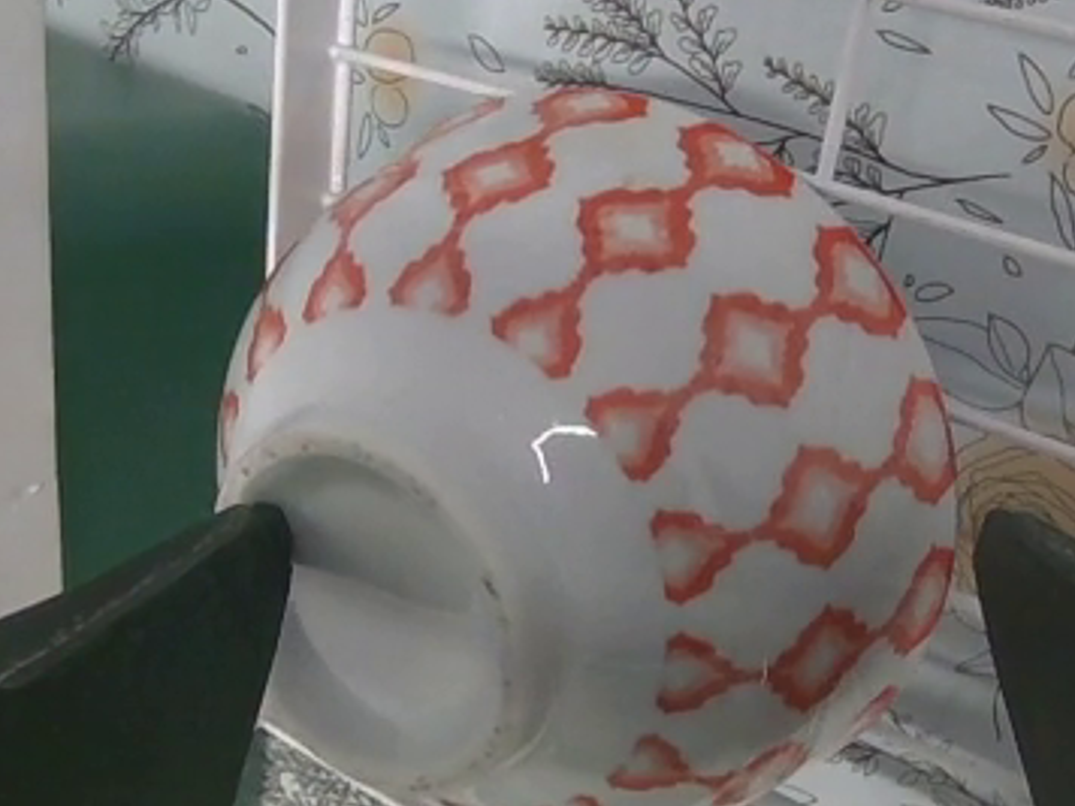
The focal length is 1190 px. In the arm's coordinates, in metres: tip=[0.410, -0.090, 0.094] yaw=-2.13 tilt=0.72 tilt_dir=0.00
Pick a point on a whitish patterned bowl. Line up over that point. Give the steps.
Whitish patterned bowl: at (587, 406)
Where the gripper would land: (629, 537)
Error right in the image ≈ 0.003 m
Error up in the image ≈ 0.022 m
Image right, in the arm's axes = (cos(yaw), sin(yaw)) = (cos(-2.13), sin(-2.13)) = (-0.531, -0.848)
Image up, in the arm's axes = (-sin(yaw), cos(yaw)) = (0.848, -0.531)
Move = error right · image right + error up · image up = 0.003 · (-0.531, -0.848) + 0.022 · (0.848, -0.531) = (0.017, -0.014) m
Goal = tip + move = (0.410, -0.090) + (0.017, -0.014) = (0.427, -0.104) m
Length of the move = √(0.017² + (-0.014)²) = 0.022 m
Lined up to begin with (within 0.02 m)? 0.022 ≥ 0.02, so no
